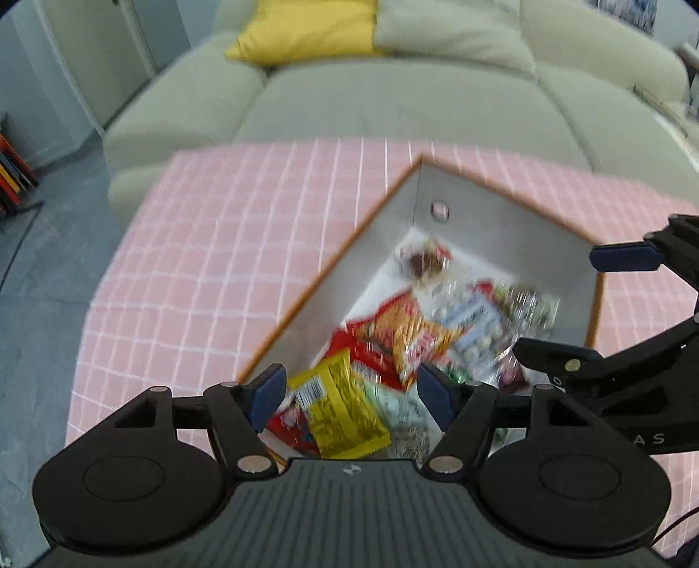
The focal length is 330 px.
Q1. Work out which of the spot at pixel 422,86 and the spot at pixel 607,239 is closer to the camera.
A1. The spot at pixel 607,239.

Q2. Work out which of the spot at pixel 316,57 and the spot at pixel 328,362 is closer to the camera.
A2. The spot at pixel 328,362.

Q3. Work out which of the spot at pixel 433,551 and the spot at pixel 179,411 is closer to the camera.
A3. The spot at pixel 433,551.

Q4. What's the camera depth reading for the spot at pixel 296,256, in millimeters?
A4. Approx. 373 mm.

